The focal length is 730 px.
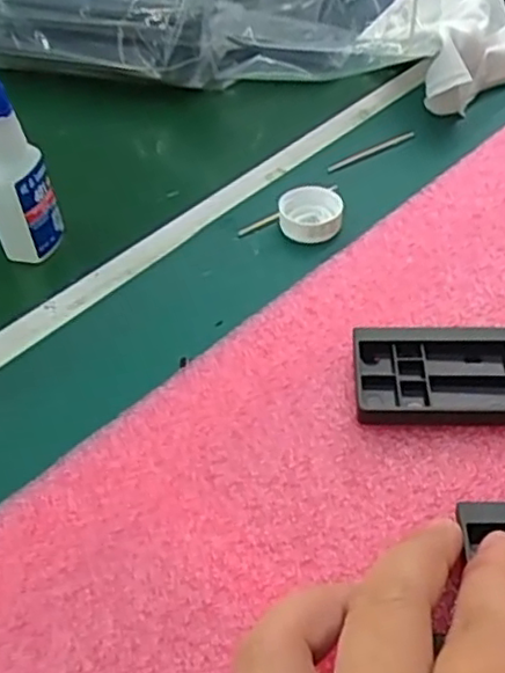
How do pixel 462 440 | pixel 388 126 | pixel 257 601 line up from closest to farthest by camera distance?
pixel 257 601
pixel 462 440
pixel 388 126

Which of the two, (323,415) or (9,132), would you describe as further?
(9,132)

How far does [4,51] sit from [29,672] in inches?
18.42

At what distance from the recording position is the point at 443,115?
44.1cm

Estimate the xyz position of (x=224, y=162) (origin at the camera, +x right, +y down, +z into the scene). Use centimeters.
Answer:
(-2.1, -12.8, 55.8)

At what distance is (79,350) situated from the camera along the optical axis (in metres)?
0.307

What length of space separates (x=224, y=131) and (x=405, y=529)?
1.238ft

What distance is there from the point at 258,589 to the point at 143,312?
0.505 ft

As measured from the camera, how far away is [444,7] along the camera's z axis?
1.600ft

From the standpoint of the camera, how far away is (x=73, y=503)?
9.12 inches

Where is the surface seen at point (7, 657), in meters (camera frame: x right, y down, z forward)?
(-0.068, 0.089, 0.196)

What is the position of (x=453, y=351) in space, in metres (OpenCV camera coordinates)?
(0.073, 0.006, 0.266)

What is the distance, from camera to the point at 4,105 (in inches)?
13.33

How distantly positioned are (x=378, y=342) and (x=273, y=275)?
3.60 inches

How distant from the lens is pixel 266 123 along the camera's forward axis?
1.726 feet

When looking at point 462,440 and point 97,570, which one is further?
point 462,440

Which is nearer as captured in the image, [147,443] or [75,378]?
[147,443]

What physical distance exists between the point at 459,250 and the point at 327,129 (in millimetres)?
156

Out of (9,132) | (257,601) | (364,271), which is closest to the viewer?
(257,601)

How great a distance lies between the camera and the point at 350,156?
0.409 m

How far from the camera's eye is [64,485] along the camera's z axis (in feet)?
0.775

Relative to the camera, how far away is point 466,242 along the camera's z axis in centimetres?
32.0

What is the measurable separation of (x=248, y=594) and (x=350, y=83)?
0.381 meters
